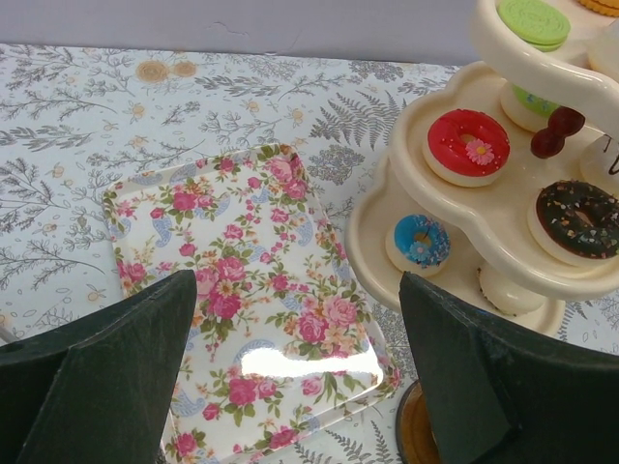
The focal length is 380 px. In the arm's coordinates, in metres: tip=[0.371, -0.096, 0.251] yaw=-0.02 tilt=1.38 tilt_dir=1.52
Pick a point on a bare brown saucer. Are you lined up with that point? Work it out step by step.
Bare brown saucer: pixel (418, 449)
Spot straight below the gripper: (260, 371)
Error right in the picture ≈ 0.140 m
Error up in the picture ≈ -0.062 m
Picture right, in the arm's axes = (cos(yaw), sin(yaw)) = (cos(-0.02), sin(-0.02)) = (1.000, -0.020)
Picture up, in the arm's axes = (-sin(yaw), cos(yaw)) = (0.020, 1.000)
Move = error right × picture right + error up × picture up = 0.140 × (1.000, -0.020) + (-0.062) × (0.020, 1.000) = (0.139, -0.065) m
New position = tip + move = (0.371, -0.096) + (0.139, -0.065) = (0.510, -0.161) m
Length of the move = √(0.139² + (-0.065)²) = 0.153 m
Lined up (within 0.02 m)? 0.153 ≥ 0.02, so no
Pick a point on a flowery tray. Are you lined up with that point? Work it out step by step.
Flowery tray: pixel (286, 357)
Spot straight below the gripper: (260, 371)
Error right in the picture ≈ 0.024 m
Error up in the picture ≈ 0.012 m
Picture right, in the arm's axes = (cos(yaw), sin(yaw)) = (cos(-0.02), sin(-0.02)) = (1.000, -0.020)
Picture up, in the arm's axes = (-sin(yaw), cos(yaw)) = (0.020, 1.000)
Move = error right × picture right + error up × picture up = 0.024 × (1.000, -0.020) + 0.012 × (0.020, 1.000) = (0.024, 0.012) m
New position = tip + move = (0.371, -0.096) + (0.024, 0.012) = (0.395, -0.084) m
Length of the move = √(0.024² + 0.012²) = 0.027 m
Lined up (within 0.02 m)? 0.027 ≥ 0.02, so no
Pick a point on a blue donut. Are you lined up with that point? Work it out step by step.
Blue donut: pixel (427, 255)
Spot straight below the gripper: (260, 371)
Error right in the picture ≈ 0.159 m
Error up in the picture ≈ 0.110 m
Picture right, in the arm's axes = (cos(yaw), sin(yaw)) = (cos(-0.02), sin(-0.02)) = (1.000, -0.020)
Picture up, in the arm's axes = (-sin(yaw), cos(yaw)) = (0.020, 1.000)
Move = error right × picture right + error up × picture up = 0.159 × (1.000, -0.020) + 0.110 × (0.020, 1.000) = (0.161, 0.107) m
New position = tip + move = (0.371, -0.096) + (0.161, 0.107) = (0.532, 0.011) m
Length of the move = √(0.161² + 0.107²) = 0.193 m
Lined up (within 0.02 m)? 0.193 ≥ 0.02, so no
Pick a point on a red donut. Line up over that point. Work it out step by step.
Red donut: pixel (467, 140)
Spot straight below the gripper: (260, 371)
Error right in the picture ≈ 0.139 m
Error up in the picture ≈ 0.148 m
Picture right, in the arm's axes = (cos(yaw), sin(yaw)) = (cos(-0.02), sin(-0.02)) = (1.000, -0.020)
Picture up, in the arm's axes = (-sin(yaw), cos(yaw)) = (0.020, 1.000)
Move = error right × picture right + error up × picture up = 0.139 × (1.000, -0.020) + 0.148 × (0.020, 1.000) = (0.142, 0.145) m
New position = tip + move = (0.371, -0.096) + (0.142, 0.145) = (0.513, 0.049) m
Length of the move = √(0.142² + 0.145²) = 0.203 m
Lined up before the move (within 0.02 m)? 0.203 ≥ 0.02, so no
